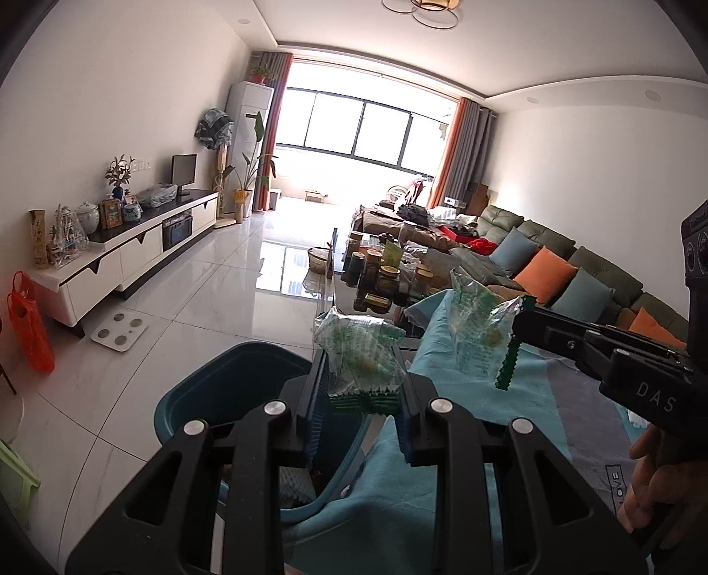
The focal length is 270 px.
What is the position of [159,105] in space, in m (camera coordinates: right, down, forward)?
(-1.544, -1.421, 1.336)

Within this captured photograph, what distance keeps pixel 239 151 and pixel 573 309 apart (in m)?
3.54

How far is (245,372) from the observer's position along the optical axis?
31.4 centimetres

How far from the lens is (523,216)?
7.853 feet

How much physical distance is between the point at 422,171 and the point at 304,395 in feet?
17.99

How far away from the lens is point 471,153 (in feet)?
10.92

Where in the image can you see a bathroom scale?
[119, 330]

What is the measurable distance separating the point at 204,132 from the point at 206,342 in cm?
229.2

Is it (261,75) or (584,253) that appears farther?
(261,75)

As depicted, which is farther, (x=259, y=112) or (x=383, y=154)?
(x=383, y=154)

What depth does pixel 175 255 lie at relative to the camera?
5.935ft

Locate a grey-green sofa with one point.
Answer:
(606,276)

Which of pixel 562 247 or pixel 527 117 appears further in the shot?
pixel 527 117

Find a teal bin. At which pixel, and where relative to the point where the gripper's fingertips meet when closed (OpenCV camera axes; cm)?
[230, 385], offset (-15.5, 8.8, 16.5)

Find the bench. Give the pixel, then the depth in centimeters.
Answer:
(516, 435), 5.8 centimeters

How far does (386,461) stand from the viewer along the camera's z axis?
0.17 metres

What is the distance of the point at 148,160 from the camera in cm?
150.6

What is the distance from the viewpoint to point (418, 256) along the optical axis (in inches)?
55.19

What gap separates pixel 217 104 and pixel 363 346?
341.5cm

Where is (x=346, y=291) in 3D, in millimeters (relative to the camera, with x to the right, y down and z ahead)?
(-39, 21, 1144)

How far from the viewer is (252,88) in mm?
2411

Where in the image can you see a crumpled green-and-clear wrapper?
(358, 358)
